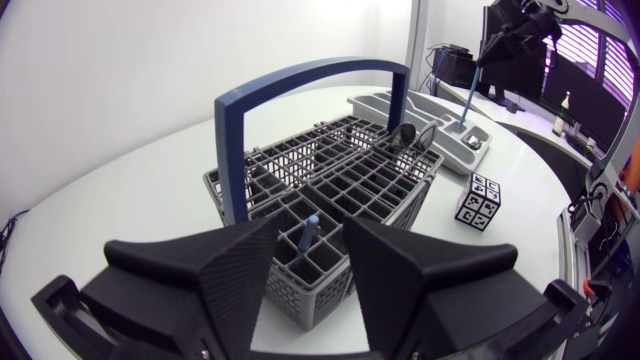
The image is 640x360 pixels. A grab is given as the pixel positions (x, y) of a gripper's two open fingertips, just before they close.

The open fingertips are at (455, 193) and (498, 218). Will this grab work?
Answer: Yes

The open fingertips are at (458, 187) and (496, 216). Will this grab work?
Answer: Yes

